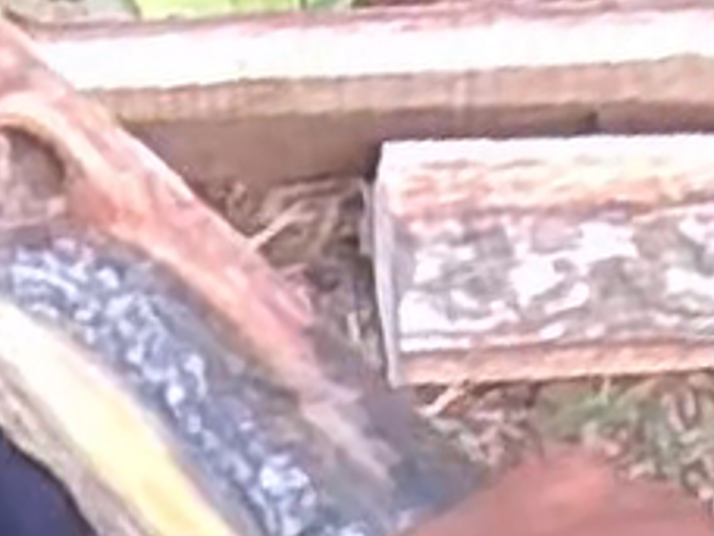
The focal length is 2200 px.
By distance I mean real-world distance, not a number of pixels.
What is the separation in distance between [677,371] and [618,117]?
0.249 feet

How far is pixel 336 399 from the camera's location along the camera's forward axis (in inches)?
17.23

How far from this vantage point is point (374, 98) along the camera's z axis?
0.607 metres

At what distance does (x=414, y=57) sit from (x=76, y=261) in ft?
0.533

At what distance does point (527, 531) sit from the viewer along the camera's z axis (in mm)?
385

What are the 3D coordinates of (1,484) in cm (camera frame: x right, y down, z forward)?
(-5.4, 3.3, 33.6)

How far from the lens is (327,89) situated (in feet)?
1.982

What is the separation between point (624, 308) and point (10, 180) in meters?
0.185

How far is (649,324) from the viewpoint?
1.951 feet

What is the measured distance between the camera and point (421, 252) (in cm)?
58.6

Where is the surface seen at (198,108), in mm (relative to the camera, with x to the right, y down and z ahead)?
(-43, -44, 602)

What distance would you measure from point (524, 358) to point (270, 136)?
0.311 ft

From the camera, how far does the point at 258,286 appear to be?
1.520 ft

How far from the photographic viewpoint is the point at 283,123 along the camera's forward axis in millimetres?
610

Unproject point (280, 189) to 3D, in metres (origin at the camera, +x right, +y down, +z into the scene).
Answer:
(-0.022, -0.022, 0.632)

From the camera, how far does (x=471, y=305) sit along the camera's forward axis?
23.04 inches
